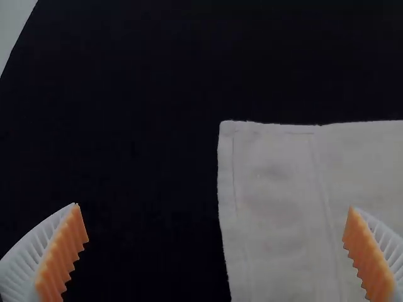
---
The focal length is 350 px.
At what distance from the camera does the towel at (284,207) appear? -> 0.26 metres.
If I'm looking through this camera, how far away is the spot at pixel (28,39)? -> 0.37 metres.
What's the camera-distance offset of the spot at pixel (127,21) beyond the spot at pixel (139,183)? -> 0.12 metres.
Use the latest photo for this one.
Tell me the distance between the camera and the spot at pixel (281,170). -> 0.28 metres.
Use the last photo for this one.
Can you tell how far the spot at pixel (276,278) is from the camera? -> 0.23 metres.
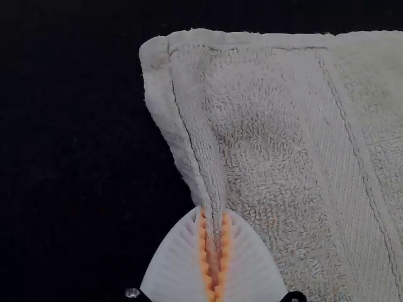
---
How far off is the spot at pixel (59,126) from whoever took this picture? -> 0.12 metres.
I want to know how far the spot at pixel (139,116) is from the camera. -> 0.13 metres.
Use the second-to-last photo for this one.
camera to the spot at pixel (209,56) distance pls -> 0.36 metres.
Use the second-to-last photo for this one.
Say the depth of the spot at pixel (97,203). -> 0.26 metres.
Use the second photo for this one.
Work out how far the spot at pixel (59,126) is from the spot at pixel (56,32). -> 0.06 metres.
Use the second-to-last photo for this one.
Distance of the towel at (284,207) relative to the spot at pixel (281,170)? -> 0.03 metres.
